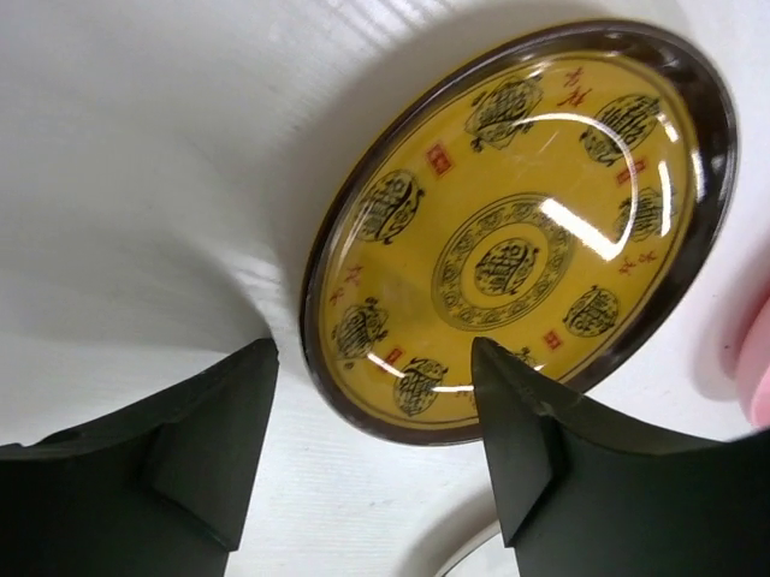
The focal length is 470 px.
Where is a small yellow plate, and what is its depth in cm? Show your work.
Position in the image: (535, 210)
Opposite edges: (333, 405), (703, 59)
Size in the image = sqrt((703 - 333)**2 + (405 - 59)**2) = 507 px
True size ~ 14.6 cm
Distance = focal length * true size / size in the image = 470 * 14.6 / 507 = 13.5 cm
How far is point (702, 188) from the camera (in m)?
0.160
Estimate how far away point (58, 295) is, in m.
0.116
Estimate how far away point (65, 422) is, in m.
0.139
